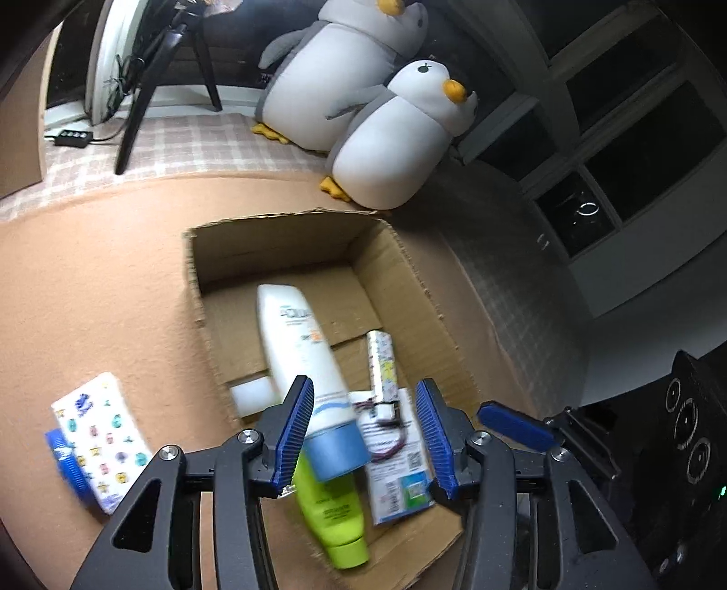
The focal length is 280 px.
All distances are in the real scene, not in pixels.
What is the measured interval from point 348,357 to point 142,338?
0.549 feet

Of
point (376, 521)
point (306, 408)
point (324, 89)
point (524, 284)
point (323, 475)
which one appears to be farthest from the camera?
point (524, 284)

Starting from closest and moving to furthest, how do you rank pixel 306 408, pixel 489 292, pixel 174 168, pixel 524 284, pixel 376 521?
1. pixel 306 408
2. pixel 376 521
3. pixel 174 168
4. pixel 489 292
5. pixel 524 284

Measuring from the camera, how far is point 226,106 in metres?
0.30

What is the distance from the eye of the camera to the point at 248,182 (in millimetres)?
261

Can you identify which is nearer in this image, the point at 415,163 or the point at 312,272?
the point at 312,272

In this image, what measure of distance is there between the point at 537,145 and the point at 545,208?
40.6cm

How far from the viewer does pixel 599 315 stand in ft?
3.37

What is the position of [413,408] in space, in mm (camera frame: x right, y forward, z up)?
(44, 242, -91)

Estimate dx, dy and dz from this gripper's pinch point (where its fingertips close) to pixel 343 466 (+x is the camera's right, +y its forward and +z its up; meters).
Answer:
(-0.012, 0.014, -0.057)

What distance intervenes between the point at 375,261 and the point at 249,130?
10.51 inches

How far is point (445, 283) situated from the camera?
37.0 cm

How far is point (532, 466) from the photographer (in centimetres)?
6.2

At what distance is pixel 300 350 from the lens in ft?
0.58

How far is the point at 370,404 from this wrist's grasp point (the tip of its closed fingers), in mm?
91

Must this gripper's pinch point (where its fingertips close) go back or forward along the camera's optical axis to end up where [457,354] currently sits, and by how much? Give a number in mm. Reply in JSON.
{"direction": "forward", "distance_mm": 91}

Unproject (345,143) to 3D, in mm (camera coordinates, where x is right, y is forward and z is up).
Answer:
(-22, 273, 185)

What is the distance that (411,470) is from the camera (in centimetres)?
19.5

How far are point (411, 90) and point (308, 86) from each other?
5.18 inches

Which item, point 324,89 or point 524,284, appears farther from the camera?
point 524,284

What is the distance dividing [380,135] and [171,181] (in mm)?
220

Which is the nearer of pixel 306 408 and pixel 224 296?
pixel 306 408

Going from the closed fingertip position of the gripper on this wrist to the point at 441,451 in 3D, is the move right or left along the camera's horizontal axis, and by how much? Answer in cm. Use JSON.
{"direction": "right", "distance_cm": 2.4}

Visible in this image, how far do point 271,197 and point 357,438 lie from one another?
0.25 meters

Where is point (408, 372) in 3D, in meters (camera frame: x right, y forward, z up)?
(0.041, 0.255, -0.059)

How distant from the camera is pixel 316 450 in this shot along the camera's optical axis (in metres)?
0.14

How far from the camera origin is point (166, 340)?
0.16m
